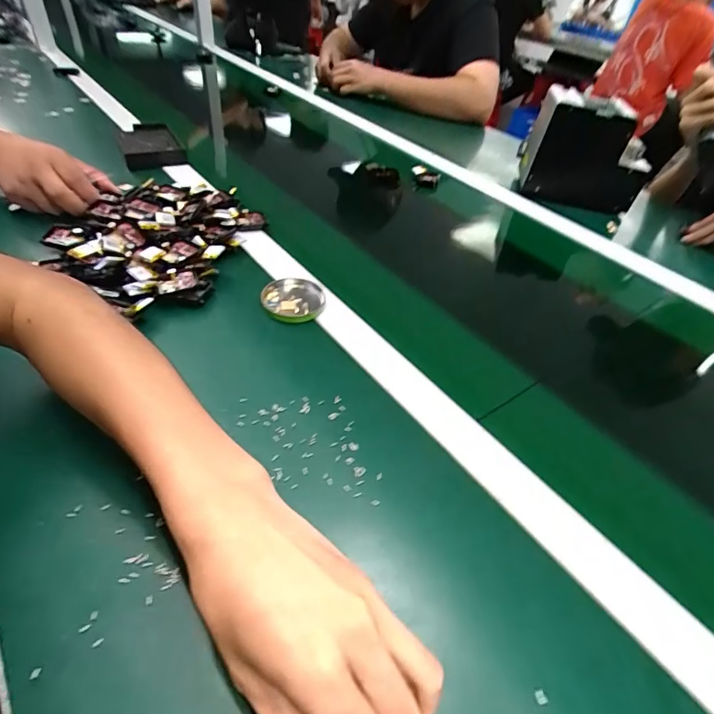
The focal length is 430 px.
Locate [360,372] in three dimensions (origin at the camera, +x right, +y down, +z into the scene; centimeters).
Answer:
(0.3, 1.4, 39.4)

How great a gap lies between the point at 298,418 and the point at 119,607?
0.549ft

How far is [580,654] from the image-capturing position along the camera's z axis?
9.99 inches

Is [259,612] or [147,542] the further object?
[147,542]

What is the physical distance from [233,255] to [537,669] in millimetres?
460

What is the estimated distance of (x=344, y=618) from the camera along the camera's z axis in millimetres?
176

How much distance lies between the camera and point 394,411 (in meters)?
0.370

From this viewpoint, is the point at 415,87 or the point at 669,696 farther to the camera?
the point at 415,87

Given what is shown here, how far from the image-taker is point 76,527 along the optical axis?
279 millimetres

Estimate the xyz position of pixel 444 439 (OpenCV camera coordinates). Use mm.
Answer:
(72, 68, 357)

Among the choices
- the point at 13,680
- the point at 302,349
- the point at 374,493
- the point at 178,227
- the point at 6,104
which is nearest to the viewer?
the point at 13,680

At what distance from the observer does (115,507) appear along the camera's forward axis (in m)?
0.288

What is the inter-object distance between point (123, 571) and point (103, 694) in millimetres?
60

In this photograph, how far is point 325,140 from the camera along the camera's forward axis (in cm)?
105.8

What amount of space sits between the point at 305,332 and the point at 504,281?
544 millimetres

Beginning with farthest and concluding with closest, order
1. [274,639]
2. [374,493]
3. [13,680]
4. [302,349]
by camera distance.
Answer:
[302,349] → [374,493] → [13,680] → [274,639]

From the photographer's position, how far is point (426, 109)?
0.964m

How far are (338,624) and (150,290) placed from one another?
36.0 centimetres

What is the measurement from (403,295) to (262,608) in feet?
1.451

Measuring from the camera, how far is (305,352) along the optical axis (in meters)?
0.412

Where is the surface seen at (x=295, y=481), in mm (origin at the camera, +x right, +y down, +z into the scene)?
(-45, 91, 313)

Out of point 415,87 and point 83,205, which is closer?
point 83,205

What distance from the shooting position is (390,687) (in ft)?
0.585
